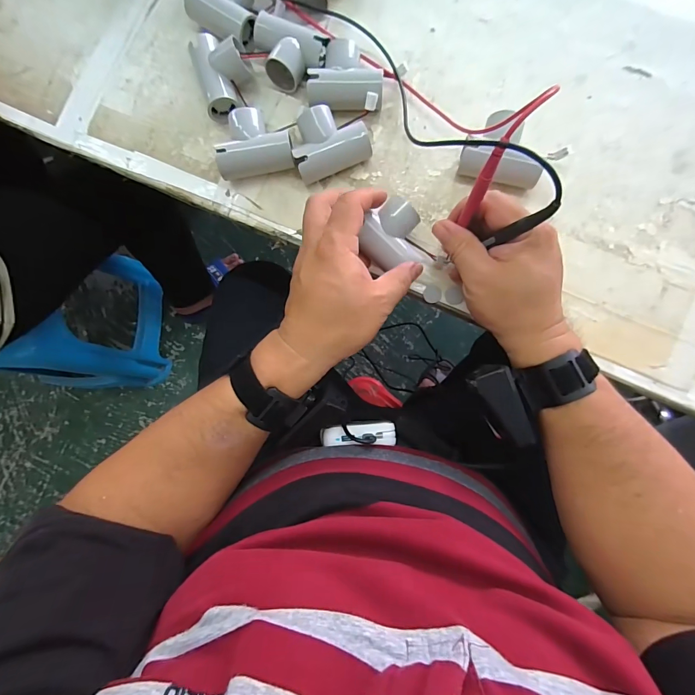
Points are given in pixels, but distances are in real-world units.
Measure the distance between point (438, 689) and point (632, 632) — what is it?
7.53 inches

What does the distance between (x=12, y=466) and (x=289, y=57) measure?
1462mm

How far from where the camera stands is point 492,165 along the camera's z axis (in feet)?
0.800

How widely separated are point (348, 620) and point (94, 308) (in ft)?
4.373

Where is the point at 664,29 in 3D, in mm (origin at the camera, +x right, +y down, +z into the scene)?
(314, -315, 358)

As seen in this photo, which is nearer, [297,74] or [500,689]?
[500,689]

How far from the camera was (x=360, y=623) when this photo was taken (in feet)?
0.628

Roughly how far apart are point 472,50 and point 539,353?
32.9 cm

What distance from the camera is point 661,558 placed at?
23.6 cm

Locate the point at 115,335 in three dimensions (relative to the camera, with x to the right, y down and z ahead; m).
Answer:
(-0.774, -0.039, 1.203)

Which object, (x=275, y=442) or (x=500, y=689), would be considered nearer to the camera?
(x=500, y=689)

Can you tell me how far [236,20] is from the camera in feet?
1.190

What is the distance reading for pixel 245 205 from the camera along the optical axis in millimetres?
377

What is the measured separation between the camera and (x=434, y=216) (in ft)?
1.185

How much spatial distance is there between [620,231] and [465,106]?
0.197 m

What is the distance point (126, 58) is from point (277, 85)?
18.4 centimetres

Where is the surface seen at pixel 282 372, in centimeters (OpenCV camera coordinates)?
(-5.0, 1.9, 27.8)

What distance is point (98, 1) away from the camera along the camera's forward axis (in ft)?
1.351

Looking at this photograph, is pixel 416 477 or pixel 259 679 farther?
pixel 416 477

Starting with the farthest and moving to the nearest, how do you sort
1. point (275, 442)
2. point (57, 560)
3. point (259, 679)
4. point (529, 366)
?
1. point (275, 442)
2. point (529, 366)
3. point (57, 560)
4. point (259, 679)

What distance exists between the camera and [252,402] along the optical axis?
0.282m

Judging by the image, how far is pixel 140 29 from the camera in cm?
40.5

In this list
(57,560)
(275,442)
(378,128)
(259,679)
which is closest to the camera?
(259,679)
